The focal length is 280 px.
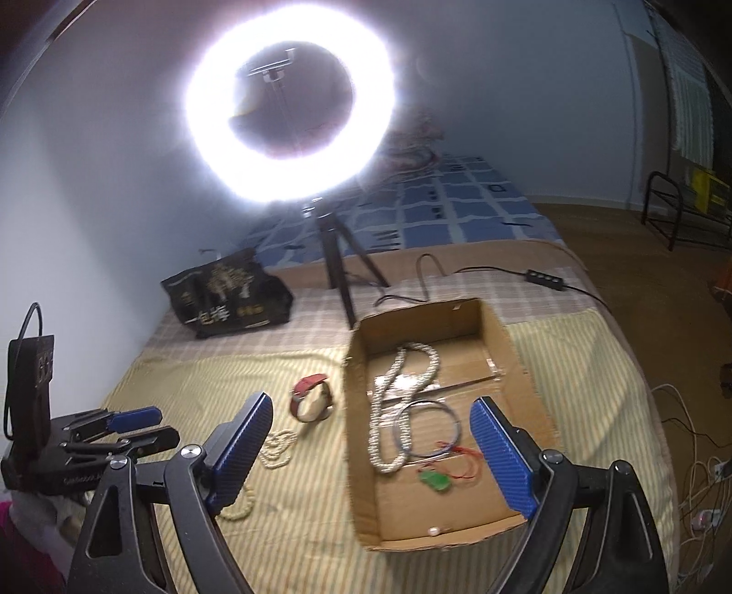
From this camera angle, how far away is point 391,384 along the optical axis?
33.0 centimetres

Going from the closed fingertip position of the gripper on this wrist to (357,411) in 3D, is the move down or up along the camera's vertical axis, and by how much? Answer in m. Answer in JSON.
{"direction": "down", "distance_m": 0.060}

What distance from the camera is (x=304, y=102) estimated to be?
0.870ft

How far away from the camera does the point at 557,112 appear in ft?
3.233

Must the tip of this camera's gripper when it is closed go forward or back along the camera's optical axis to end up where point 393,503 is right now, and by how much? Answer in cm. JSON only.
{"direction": "forward", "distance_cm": 9.5}

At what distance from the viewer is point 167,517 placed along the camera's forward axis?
23.0cm

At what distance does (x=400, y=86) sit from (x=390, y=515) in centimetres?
164.0

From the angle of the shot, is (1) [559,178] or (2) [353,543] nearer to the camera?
(2) [353,543]

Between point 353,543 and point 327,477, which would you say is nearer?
point 353,543

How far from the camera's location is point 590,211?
123.4cm

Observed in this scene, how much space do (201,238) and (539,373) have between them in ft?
3.068

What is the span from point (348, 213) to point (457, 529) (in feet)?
2.835

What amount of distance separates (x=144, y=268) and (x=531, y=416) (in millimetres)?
837

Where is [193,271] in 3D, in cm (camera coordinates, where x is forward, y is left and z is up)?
(42.0, 30.8, 8.1)

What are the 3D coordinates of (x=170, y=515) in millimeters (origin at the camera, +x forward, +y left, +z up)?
(235, 267, -266)

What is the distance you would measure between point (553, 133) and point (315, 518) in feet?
6.178

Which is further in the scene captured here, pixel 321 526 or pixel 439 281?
pixel 439 281

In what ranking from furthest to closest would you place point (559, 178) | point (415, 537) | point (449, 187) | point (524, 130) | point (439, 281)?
1. point (559, 178)
2. point (524, 130)
3. point (449, 187)
4. point (439, 281)
5. point (415, 537)

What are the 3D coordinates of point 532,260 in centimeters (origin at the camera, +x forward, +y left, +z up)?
(46.4, -31.3, 11.0)

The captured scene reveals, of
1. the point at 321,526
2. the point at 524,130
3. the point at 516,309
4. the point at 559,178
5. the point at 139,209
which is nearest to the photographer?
the point at 321,526

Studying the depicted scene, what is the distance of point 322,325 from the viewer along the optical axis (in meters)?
0.457

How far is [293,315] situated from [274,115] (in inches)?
13.24

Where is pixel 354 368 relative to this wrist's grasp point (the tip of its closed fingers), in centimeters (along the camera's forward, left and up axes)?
(18.5, 1.7, -2.2)

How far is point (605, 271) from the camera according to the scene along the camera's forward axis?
0.858m

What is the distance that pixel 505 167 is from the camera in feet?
4.299

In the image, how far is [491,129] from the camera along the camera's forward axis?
1.177 meters

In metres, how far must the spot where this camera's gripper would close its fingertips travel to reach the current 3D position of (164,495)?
0.099
